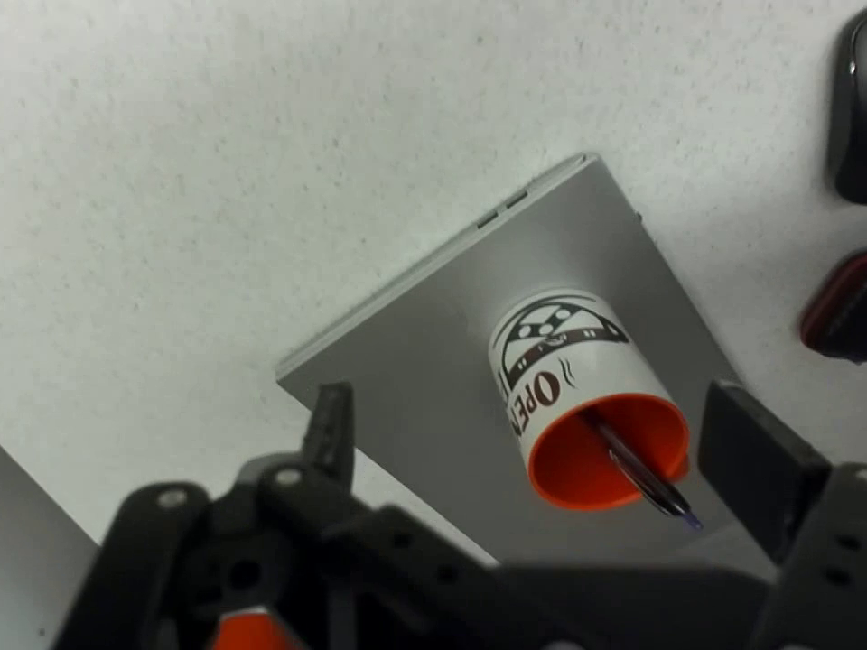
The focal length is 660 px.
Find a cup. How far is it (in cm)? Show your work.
Location: (568, 364)
Edge pixels: (552, 290), (625, 502)
Span in pixels = √((625 - 552)² + (502 - 290)²) = 224 px
Actual span ≈ 12.3 cm
Distance from the camera = focal length × actual span / span in pixels = 660 × 12.3 / 224 = 36.2 cm
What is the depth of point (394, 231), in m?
0.38
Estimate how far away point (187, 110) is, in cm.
33.0
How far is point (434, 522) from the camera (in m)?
0.54
